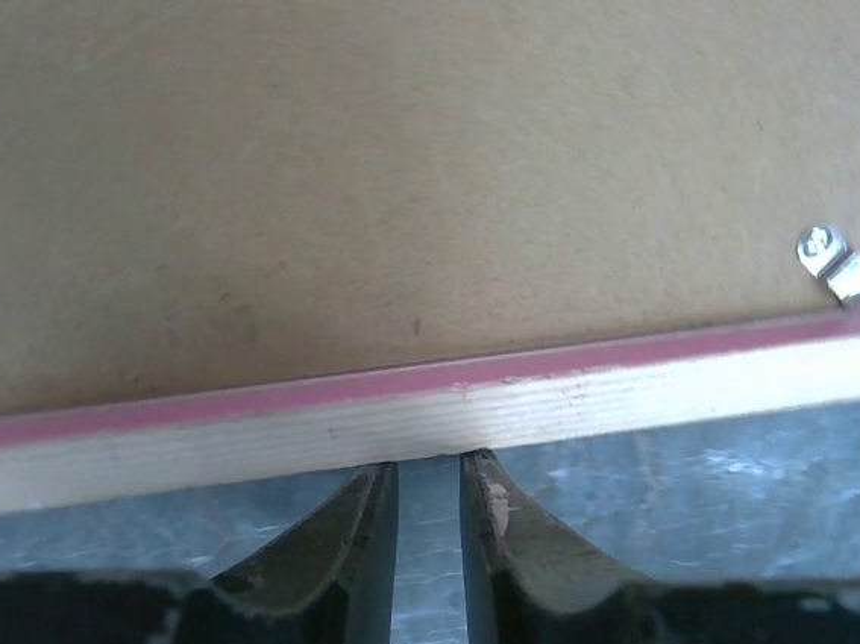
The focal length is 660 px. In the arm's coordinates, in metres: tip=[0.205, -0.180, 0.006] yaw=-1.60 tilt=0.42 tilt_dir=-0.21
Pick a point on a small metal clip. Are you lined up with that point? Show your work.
Small metal clip: pixel (833, 264)
Spot straight below the gripper: (426, 447)
Gap right in the picture: about 0.090 m
Gap up in the picture: about 0.040 m
Picture right, in the arm's axes = (cos(yaw), sin(yaw)) = (cos(-1.60), sin(-1.60)) = (-0.029, -1.000)
Picture up, in the arm's axes = (-sin(yaw), cos(yaw)) = (1.000, -0.029)
Move = gap right * picture right + gap up * picture up = 0.090 * (-0.029, -1.000) + 0.040 * (1.000, -0.029) = (0.037, -0.091) m
Goal = tip + move = (0.205, -0.180) + (0.037, -0.091) = (0.242, -0.271) m
Length of the move = sqrt(0.037^2 + (-0.091)^2) = 0.098 m
Lined up (within 0.02 m)? 0.098 >= 0.02, so no
